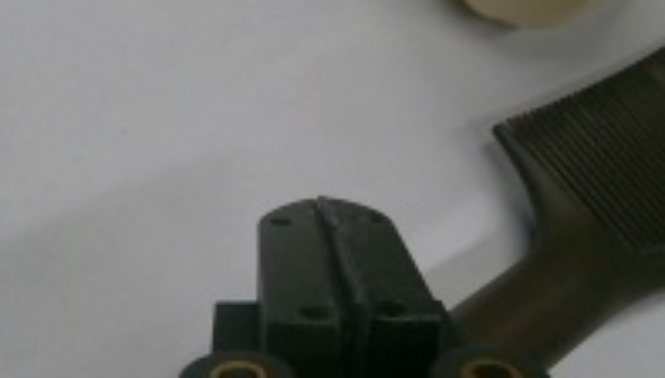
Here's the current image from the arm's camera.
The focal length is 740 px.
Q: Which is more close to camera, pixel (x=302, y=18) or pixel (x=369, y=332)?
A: Pixel (x=369, y=332) is closer to the camera.
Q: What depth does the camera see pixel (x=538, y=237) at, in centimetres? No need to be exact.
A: Maybe 15 centimeters.
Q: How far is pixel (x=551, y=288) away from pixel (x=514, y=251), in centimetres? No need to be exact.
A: Just about 2 centimeters.
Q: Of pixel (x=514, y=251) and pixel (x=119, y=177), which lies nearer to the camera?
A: It's pixel (x=119, y=177).
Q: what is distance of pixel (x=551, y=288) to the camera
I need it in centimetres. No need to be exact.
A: Its depth is about 14 centimeters.
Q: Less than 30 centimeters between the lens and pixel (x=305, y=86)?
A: Yep.
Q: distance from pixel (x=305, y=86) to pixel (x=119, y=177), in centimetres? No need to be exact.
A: Roughly 5 centimeters in a straight line.
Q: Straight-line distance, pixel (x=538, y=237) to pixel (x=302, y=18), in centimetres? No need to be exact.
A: It comes to 7 centimeters.
